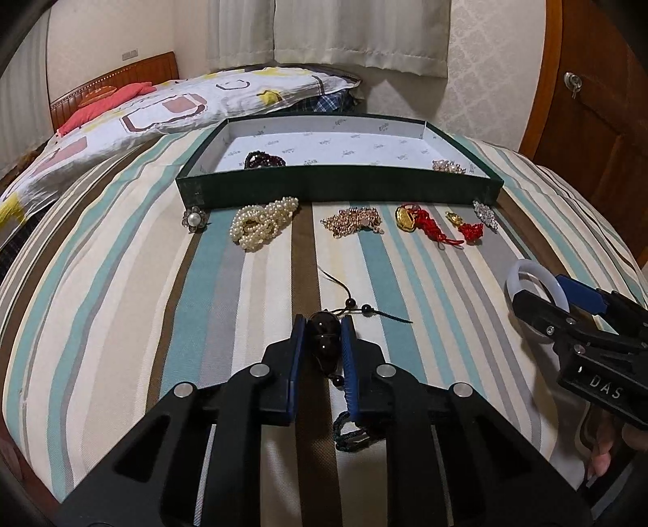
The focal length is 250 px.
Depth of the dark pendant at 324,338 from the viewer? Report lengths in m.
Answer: 0.109 m.
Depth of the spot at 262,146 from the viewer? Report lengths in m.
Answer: 0.307 m.
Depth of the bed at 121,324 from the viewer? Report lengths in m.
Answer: 0.120 m.
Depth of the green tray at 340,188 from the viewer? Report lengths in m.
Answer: 0.206 m.
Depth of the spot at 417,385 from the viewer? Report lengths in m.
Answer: 0.063 m.
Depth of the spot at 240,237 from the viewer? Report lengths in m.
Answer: 0.172 m.
